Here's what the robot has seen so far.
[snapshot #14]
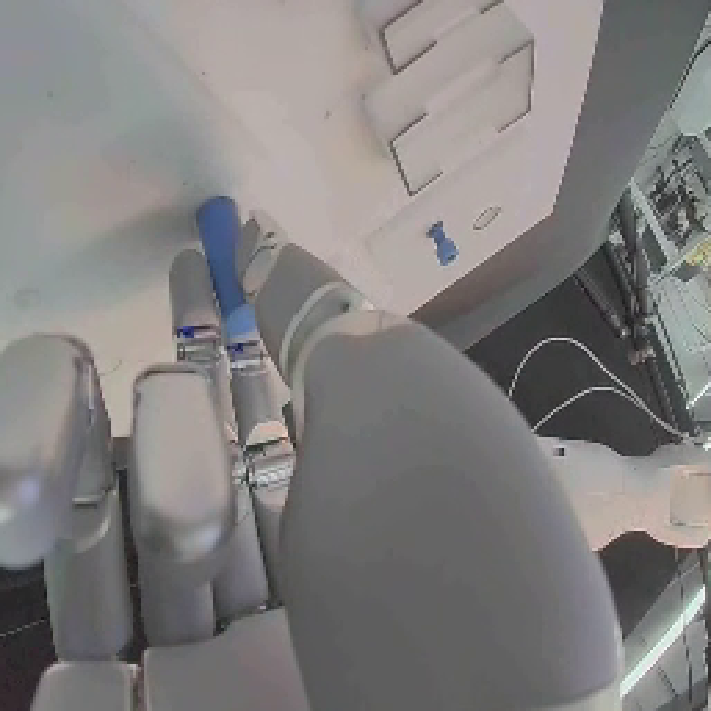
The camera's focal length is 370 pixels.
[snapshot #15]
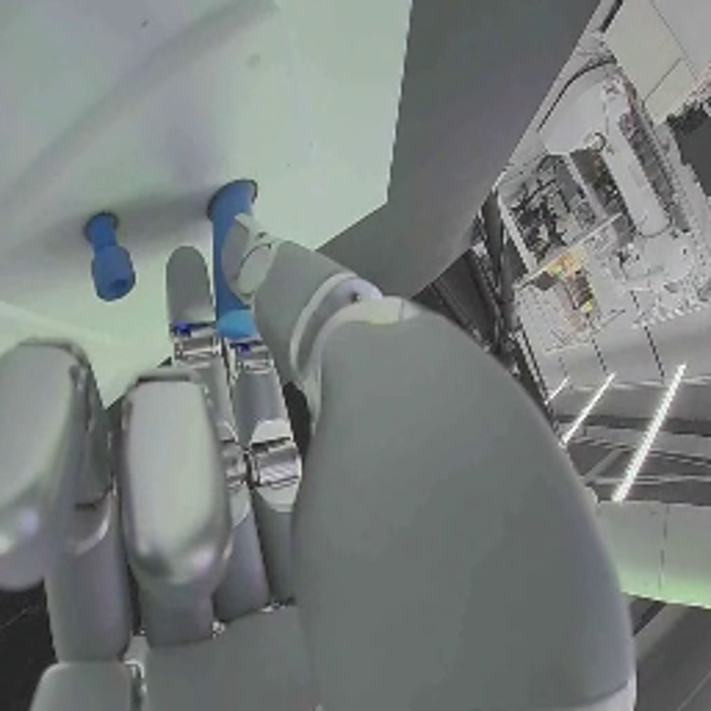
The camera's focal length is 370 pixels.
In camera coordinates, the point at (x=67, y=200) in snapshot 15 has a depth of 0.085 m.
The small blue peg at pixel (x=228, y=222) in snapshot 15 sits 0.124 m from the camera.
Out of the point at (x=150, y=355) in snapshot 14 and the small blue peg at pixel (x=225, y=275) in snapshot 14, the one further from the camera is the point at (x=150, y=355) in snapshot 14.
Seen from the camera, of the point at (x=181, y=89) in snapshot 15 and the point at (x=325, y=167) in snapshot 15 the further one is the point at (x=325, y=167) in snapshot 15.
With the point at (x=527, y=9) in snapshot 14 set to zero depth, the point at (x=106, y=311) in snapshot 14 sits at 0.028 m.
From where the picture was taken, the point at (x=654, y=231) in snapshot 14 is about 2.192 m away.
